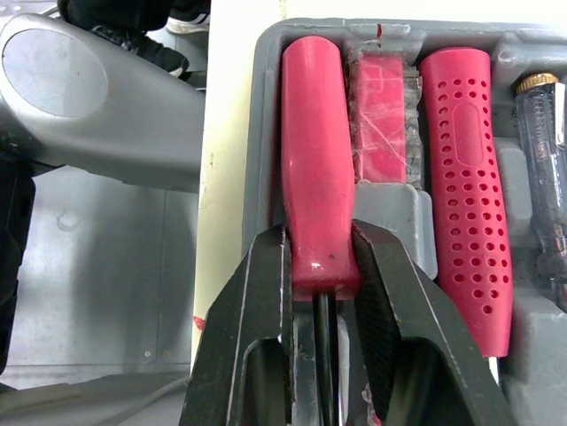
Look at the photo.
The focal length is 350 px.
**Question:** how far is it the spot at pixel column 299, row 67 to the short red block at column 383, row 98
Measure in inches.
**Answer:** 1.2

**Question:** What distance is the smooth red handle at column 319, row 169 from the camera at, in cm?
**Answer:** 9.3

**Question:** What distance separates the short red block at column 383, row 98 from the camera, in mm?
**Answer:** 113

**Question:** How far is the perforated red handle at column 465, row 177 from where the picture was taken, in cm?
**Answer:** 10.6

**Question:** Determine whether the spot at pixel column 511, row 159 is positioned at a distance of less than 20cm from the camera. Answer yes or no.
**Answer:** Yes.

